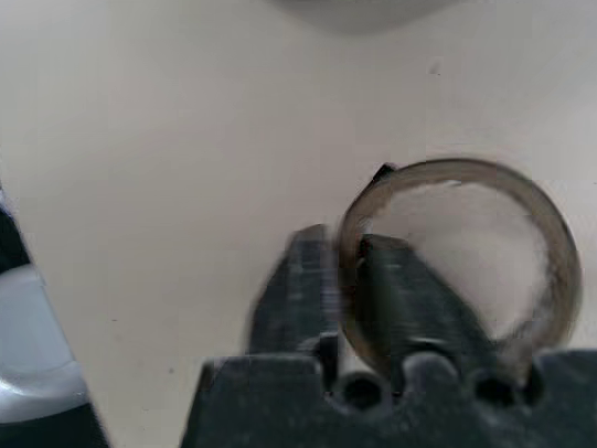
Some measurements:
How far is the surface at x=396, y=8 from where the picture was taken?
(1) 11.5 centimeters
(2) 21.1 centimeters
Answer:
(1) 11.5 centimeters
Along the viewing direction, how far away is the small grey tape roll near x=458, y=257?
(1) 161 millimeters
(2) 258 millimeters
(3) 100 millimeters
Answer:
(3) 100 millimeters
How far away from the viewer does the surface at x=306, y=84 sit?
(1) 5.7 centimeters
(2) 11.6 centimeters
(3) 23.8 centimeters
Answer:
(2) 11.6 centimeters
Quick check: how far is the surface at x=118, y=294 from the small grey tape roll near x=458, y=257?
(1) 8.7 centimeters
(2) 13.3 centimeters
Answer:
(1) 8.7 centimeters
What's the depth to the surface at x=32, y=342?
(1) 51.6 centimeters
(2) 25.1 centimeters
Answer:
(2) 25.1 centimeters
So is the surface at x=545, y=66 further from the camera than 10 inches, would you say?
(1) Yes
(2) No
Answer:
(2) No
